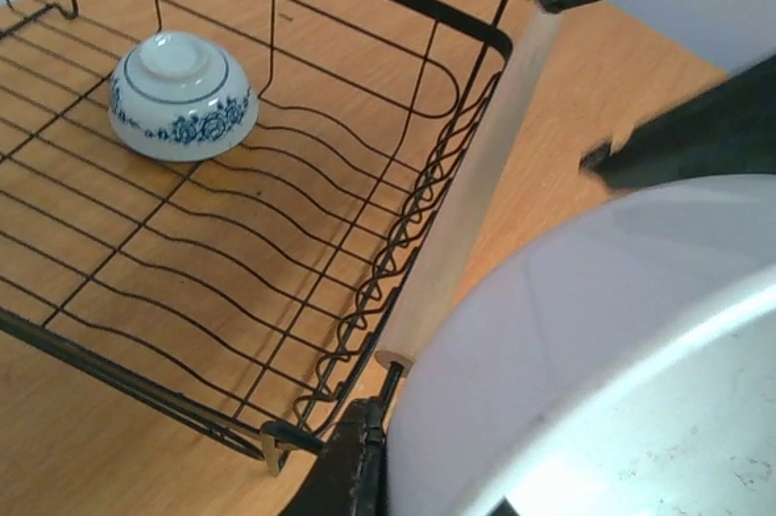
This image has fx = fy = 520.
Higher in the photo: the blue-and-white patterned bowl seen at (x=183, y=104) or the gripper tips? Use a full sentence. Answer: The blue-and-white patterned bowl seen at (x=183, y=104) is higher in the photo.
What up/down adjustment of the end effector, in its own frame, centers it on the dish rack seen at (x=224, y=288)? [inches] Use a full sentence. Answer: In the end effector's frame, the vertical correction needed to align with the dish rack seen at (x=224, y=288) is 4.7 inches down.
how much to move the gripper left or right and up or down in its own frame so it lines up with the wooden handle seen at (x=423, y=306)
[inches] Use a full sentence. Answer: In gripper coordinates, pointing the fingers straight at the wooden handle seen at (x=423, y=306) calls for a shift of 0.3 inches to the right and 1.1 inches down.
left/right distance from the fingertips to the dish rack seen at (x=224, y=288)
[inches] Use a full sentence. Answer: To be in line with the dish rack seen at (x=224, y=288), the fingertips should slide 5.1 inches to the left.
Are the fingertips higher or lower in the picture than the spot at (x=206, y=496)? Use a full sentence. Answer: In the picture, the fingertips appear higher than the spot at (x=206, y=496).
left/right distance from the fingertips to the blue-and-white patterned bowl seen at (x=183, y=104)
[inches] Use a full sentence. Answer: To be in line with the blue-and-white patterned bowl seen at (x=183, y=104), the fingertips should slide 6.6 inches to the left.
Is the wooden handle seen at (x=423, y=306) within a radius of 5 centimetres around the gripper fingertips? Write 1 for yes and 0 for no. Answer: 0
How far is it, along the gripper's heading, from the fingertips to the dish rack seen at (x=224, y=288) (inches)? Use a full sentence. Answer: The dish rack seen at (x=224, y=288) lies ahead of the gripper tips, along the gripper axis, by 9.9 inches.
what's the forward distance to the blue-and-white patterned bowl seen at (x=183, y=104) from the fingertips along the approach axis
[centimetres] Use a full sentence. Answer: The forward distance from the fingertips along the gripper's pointing direction to the blue-and-white patterned bowl seen at (x=183, y=104) is 32.4 centimetres.
